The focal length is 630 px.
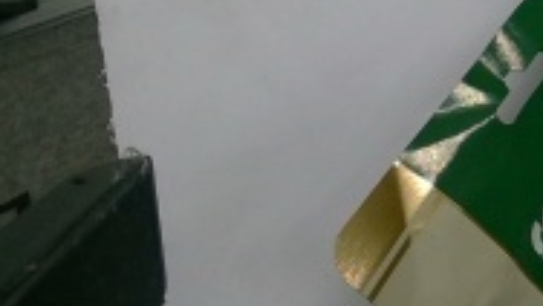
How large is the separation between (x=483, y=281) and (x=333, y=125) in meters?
0.07

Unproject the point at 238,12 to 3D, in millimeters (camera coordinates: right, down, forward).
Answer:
(-10, -48, 219)

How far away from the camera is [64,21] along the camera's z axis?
128.6cm

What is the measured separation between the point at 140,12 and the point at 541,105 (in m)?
0.15

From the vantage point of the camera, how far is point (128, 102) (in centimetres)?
20.7

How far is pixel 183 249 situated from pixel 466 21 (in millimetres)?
110

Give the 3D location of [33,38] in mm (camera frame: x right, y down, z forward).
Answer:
(-444, -218, 1277)

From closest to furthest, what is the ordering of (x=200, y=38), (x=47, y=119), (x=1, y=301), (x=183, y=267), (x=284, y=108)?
1. (x=1, y=301)
2. (x=183, y=267)
3. (x=284, y=108)
4. (x=200, y=38)
5. (x=47, y=119)

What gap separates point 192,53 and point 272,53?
28 mm

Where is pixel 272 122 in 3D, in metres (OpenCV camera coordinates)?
(0.001, -0.009, 0.188)

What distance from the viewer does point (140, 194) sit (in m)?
0.09

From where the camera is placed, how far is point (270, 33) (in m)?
0.21

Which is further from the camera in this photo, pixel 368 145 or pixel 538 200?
pixel 368 145

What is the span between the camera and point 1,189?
1.08m

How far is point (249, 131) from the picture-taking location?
189 millimetres

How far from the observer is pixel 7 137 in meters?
1.15

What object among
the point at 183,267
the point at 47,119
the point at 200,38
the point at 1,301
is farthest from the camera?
the point at 47,119

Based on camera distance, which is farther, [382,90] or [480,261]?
[382,90]

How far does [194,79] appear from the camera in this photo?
0.21 m

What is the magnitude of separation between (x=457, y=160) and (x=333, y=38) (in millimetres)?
79

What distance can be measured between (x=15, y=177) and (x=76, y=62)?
0.25m

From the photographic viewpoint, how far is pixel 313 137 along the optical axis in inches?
7.15

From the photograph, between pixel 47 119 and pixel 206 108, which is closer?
pixel 206 108
